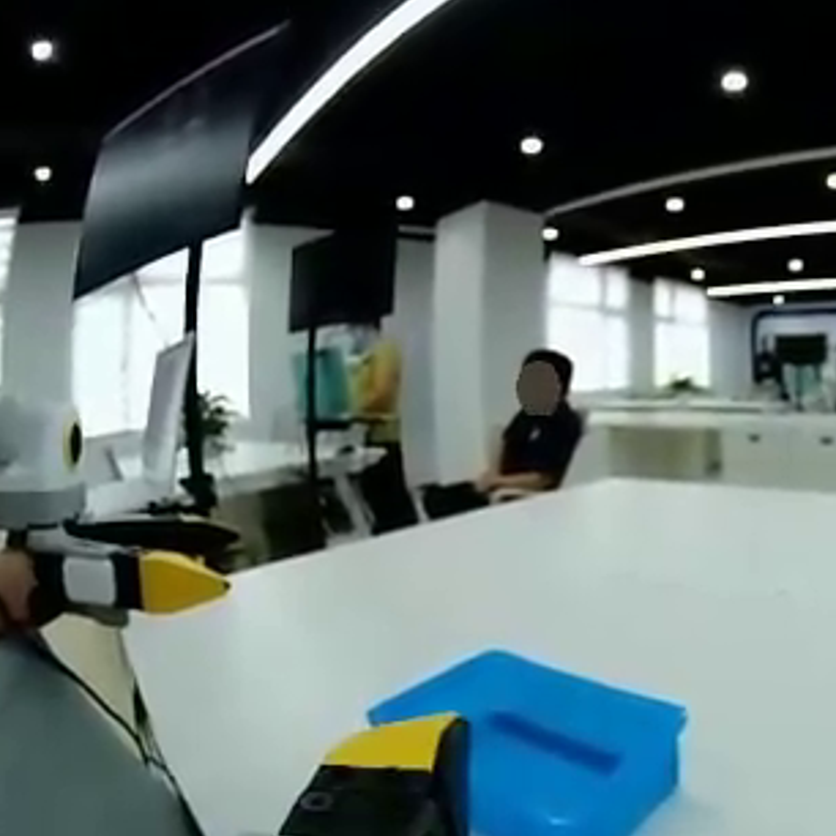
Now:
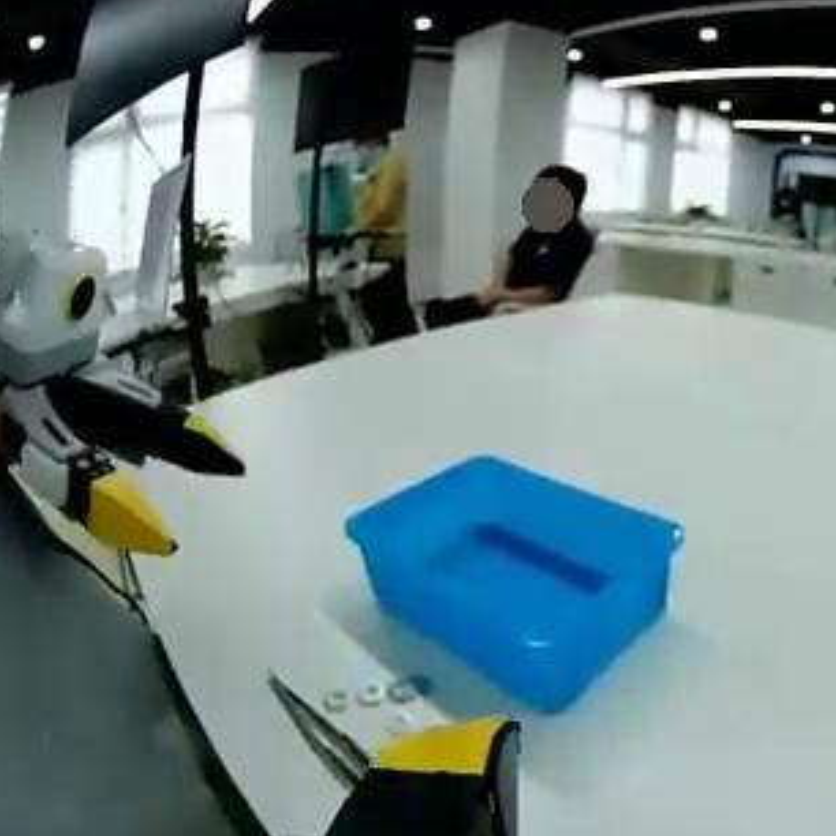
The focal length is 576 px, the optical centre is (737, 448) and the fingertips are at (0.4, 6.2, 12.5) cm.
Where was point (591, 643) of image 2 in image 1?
[609, 819]
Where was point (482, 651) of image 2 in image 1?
[505, 829]
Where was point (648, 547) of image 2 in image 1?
[656, 729]
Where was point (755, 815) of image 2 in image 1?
out of view
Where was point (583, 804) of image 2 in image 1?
out of view
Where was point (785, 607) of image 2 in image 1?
[791, 773]
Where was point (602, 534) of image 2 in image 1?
[611, 718]
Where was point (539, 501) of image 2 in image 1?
[550, 691]
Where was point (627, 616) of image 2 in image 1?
[641, 793]
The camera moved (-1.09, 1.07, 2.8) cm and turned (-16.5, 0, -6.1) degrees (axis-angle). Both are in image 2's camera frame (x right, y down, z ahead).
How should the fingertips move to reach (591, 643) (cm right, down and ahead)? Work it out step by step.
Match in image 1: (609, 819)
Lens distortion: too large to triangulate
Depth ≈ 25.4 cm
Right of the camera ≈ -6.8 cm
Down from the camera ≈ 9.1 cm
Offset = (right, down, depth) - fingertips = (-6.8, 9.1, 25.4) - (0.4, 6.2, 12.5) = (-7.2, 2.9, 12.9) cm
Would closing now pinch that exact spot? no
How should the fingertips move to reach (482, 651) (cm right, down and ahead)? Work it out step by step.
Match in image 1: (505, 829)
Lens distortion: too large to triangulate
Depth ≈ 24.8 cm
Right of the camera ≈ -12.4 cm
Down from the camera ≈ 9.8 cm
Offset = (right, down, depth) - fingertips = (-12.4, 9.8, 24.8) - (0.4, 6.2, 12.5) = (-12.8, 3.6, 12.3) cm
Would closing now pinch that exact spot? no
